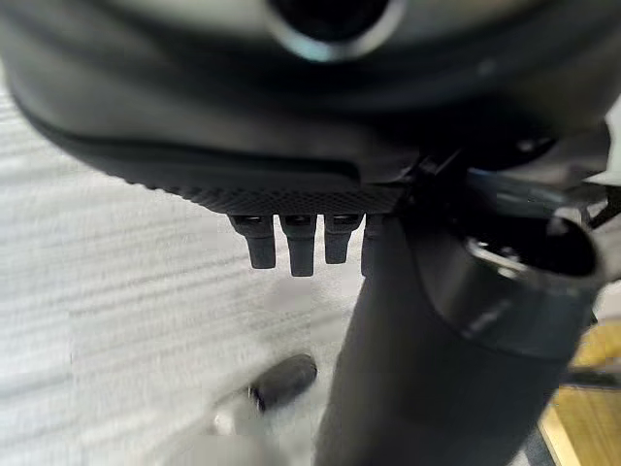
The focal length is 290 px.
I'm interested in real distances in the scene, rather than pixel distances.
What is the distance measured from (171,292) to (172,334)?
0.232ft

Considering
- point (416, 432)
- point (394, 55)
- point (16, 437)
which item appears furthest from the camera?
point (16, 437)

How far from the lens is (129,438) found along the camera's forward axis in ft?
1.52

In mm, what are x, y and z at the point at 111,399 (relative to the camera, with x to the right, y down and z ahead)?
(-340, 247, 468)

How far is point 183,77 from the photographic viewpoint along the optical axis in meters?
0.05

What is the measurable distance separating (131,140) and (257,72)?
29mm

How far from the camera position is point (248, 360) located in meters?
0.51

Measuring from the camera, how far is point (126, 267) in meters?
0.51

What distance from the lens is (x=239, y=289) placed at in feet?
1.75

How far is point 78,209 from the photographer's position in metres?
0.52

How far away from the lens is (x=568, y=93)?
0.05 m

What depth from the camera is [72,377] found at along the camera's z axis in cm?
46.6

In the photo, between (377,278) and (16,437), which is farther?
(16,437)

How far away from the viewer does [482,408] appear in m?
0.06

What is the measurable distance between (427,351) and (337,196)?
4.2 centimetres

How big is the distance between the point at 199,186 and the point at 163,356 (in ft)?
1.72

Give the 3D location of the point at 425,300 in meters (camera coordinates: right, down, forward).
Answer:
(0.021, 0.011, 0.060)

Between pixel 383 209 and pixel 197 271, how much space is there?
515mm

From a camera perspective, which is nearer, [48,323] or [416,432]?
[416,432]

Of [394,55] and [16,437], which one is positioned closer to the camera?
[394,55]

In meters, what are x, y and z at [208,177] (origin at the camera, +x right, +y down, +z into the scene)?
(-0.026, -0.015, 0.066)

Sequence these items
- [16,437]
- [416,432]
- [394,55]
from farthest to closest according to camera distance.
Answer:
[16,437], [416,432], [394,55]

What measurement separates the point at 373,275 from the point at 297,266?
0.317ft
